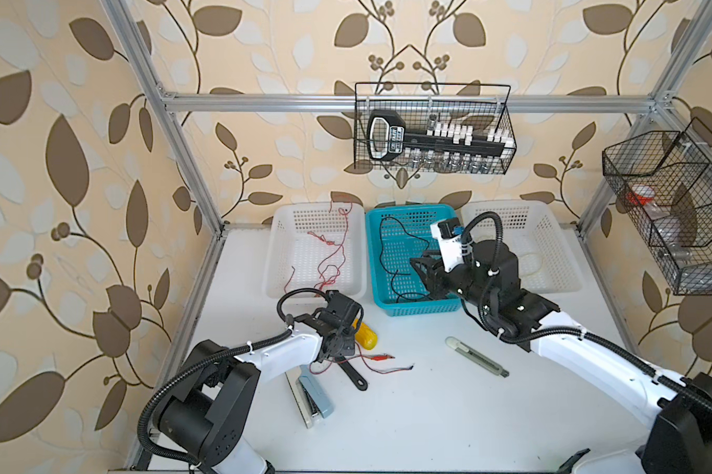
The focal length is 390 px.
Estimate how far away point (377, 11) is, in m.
0.799
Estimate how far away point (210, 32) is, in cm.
83.8
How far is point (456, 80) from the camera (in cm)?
90.4
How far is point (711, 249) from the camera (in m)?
0.751
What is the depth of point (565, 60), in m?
0.869
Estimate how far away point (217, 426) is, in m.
0.449
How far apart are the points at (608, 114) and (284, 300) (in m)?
0.915
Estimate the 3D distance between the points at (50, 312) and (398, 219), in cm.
81.7
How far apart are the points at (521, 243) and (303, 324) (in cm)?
78.8
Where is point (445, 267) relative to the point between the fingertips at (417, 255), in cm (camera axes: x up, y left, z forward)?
-2.3, -4.0, -9.5
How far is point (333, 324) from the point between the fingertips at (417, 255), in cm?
21.7
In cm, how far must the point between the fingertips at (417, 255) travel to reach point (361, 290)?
22.1
